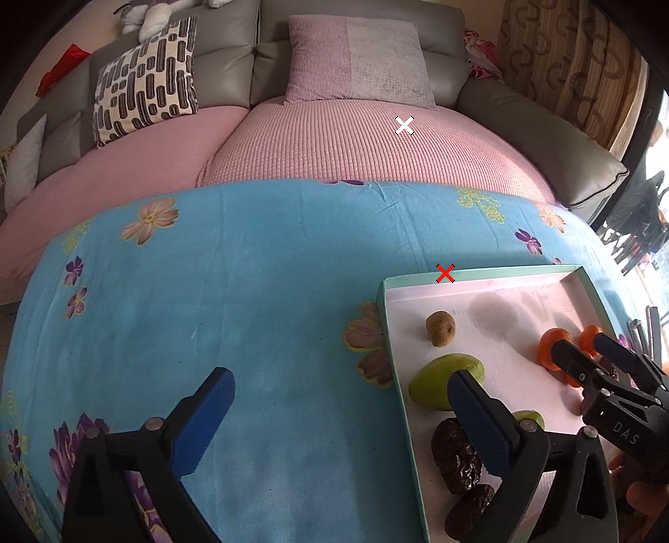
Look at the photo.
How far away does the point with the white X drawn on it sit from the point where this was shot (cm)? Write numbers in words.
Forty-two centimetres.

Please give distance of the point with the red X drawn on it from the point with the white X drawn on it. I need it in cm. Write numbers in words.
Thirty-nine centimetres.

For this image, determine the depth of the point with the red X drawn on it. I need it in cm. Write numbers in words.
Twenty centimetres.

